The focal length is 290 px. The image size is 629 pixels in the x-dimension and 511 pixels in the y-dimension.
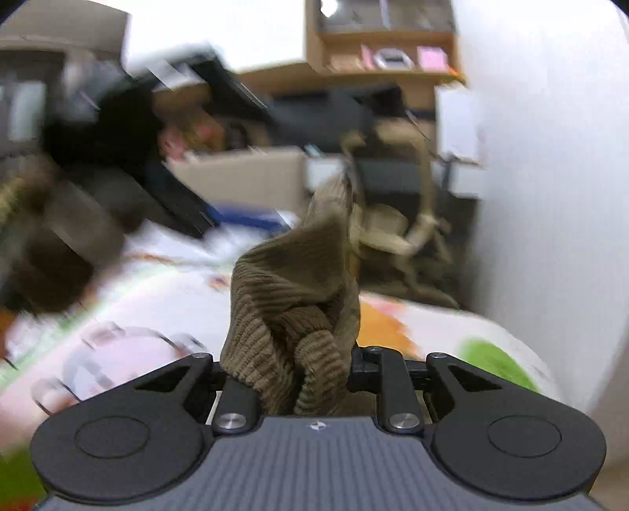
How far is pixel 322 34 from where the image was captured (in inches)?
59.84

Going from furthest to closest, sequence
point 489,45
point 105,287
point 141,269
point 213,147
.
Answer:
point 213,147 > point 489,45 > point 141,269 > point 105,287

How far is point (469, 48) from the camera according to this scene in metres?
1.144

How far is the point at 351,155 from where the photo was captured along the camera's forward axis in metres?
1.333

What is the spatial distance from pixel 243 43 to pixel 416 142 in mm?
1257

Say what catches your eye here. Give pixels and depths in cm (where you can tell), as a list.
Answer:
- beige office chair (397, 220): 122.5 cm
- white wall (550, 157): 61.2 cm
- olive corduroy garment (298, 310)

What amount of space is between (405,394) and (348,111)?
6.245 feet

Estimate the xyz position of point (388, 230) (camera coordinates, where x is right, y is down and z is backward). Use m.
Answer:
(0.306, -0.165, -1.263)

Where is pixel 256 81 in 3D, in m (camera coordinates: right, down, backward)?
(-0.413, -1.217, -1.605)

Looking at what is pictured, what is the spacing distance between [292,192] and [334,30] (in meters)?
1.233

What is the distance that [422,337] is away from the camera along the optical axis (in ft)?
1.200

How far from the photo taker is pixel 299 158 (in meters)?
1.449

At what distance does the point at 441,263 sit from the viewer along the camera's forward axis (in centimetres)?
120.8

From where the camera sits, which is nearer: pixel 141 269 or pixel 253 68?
pixel 141 269

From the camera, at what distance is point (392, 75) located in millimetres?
1557

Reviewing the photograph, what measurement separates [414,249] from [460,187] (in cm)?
52.9

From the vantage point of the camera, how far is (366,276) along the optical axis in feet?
6.132

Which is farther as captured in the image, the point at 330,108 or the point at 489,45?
the point at 330,108
